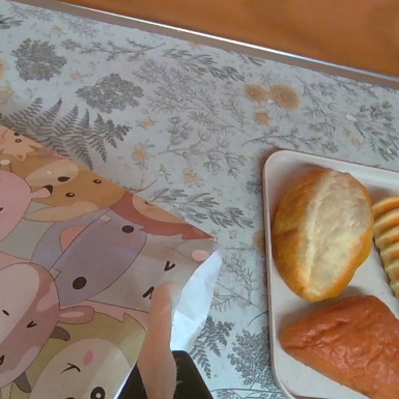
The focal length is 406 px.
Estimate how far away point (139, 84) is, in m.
0.468
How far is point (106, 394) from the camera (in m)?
0.143
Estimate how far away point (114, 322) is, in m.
0.158
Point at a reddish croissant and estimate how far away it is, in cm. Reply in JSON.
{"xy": [358, 351], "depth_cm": 33.8}
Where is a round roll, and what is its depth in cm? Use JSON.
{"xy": [324, 231], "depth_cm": 36.7}
